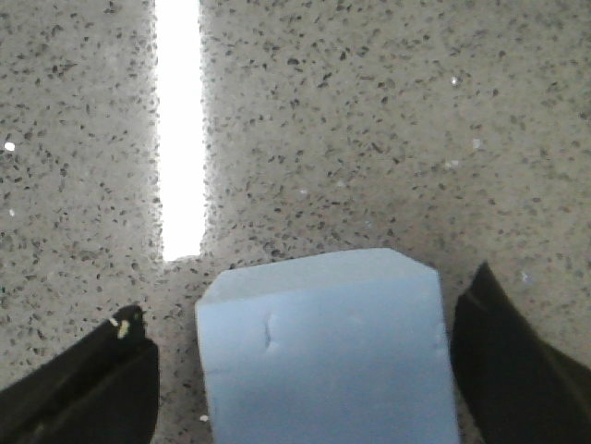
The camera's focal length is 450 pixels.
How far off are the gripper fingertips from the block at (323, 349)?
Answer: 1.0 cm
